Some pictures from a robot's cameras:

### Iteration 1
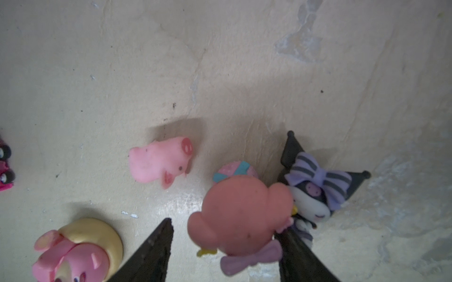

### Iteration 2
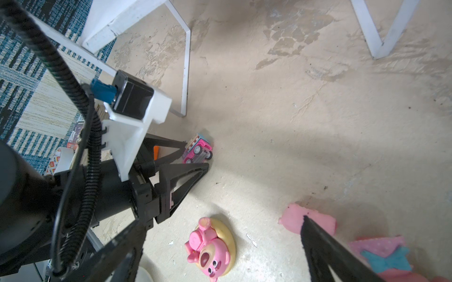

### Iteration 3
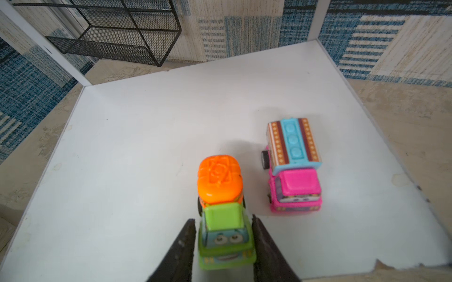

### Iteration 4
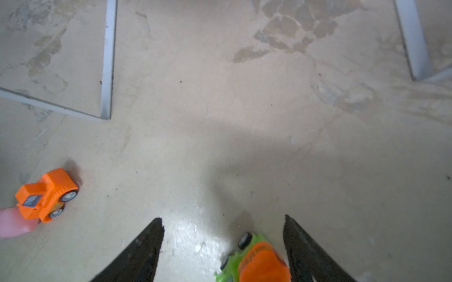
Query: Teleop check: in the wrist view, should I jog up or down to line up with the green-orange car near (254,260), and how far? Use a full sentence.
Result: To line the gripper up with the green-orange car near (254,260) in its own frame, it must move 1.3 centimetres down.
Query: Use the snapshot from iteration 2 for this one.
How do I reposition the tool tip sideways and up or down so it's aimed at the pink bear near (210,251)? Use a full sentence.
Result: The end effector points straight at the pink bear near (210,251) after shifting 1.3 centimetres left and 9.3 centimetres down.
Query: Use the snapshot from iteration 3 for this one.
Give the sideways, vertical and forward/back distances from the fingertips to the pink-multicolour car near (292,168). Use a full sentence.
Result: I can touch the pink-multicolour car near (292,168) with my fingertips by moving 3.9 centimetres right, 3.4 centimetres up and 1.0 centimetres forward.
